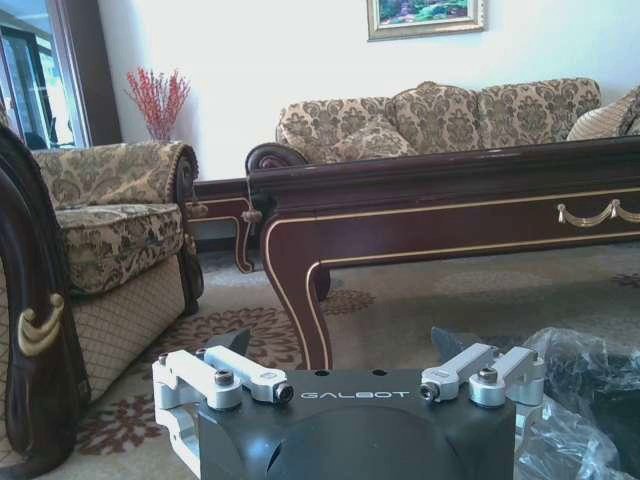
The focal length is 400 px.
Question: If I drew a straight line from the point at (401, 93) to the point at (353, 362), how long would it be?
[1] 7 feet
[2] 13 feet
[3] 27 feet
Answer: [1] 7 feet

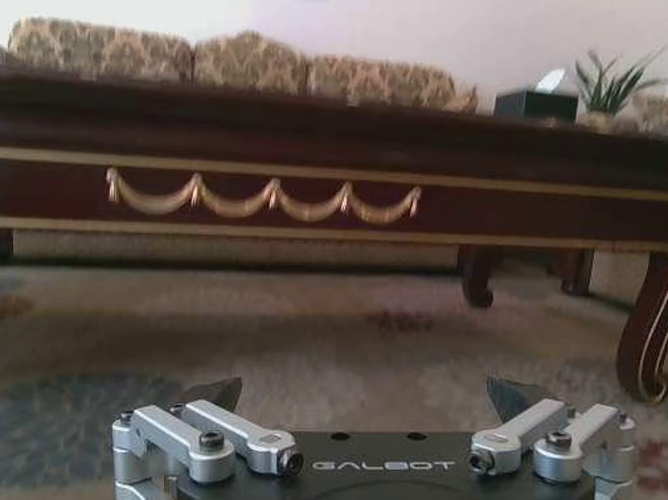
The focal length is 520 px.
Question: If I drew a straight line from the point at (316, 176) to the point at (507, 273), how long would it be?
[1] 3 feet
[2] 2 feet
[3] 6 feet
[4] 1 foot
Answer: [3] 6 feet

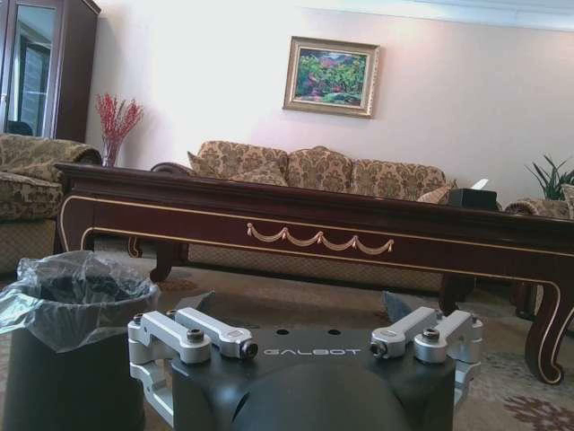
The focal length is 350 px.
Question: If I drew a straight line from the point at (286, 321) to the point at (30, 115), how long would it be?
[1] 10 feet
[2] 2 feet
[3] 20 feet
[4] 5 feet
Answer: [1] 10 feet

